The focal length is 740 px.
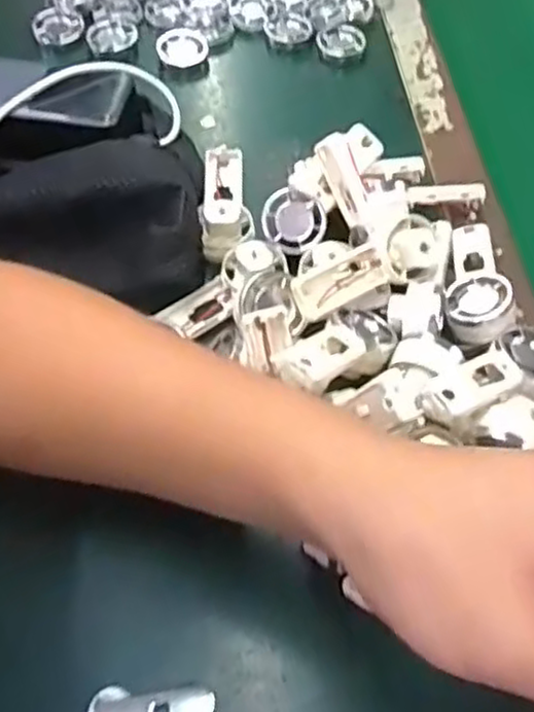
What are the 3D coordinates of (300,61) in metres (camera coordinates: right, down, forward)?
(0.028, -0.237, 0.575)

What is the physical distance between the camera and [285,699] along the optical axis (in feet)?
1.101

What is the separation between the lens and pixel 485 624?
0.694ft

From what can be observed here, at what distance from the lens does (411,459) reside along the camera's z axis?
0.805 ft

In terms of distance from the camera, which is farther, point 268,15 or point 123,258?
point 268,15

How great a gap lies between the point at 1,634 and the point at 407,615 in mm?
230

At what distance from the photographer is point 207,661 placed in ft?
1.152

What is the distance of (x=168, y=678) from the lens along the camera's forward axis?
0.349 meters

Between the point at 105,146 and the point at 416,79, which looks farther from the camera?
the point at 416,79

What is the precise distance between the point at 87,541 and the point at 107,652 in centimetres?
5.7

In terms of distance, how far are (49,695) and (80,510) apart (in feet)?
0.285

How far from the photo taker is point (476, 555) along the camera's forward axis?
0.712ft

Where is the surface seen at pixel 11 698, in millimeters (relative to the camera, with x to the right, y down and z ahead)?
(-113, 152, 355)

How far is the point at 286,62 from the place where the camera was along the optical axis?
0.577 metres

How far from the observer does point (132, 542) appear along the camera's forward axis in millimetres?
393

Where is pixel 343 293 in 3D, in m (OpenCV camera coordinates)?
(0.043, -0.035, 0.407)

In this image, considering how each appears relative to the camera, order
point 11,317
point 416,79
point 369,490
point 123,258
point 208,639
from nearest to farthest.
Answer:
1. point 369,490
2. point 11,317
3. point 208,639
4. point 123,258
5. point 416,79

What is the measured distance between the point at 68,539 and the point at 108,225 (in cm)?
16.9

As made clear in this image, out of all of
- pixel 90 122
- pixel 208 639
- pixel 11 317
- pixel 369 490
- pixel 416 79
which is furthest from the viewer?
pixel 416 79

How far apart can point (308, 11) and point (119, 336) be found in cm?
40.4

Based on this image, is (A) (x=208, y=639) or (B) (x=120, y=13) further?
(B) (x=120, y=13)

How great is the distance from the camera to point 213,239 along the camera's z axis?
46.0 cm

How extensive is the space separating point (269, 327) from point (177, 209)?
0.315ft
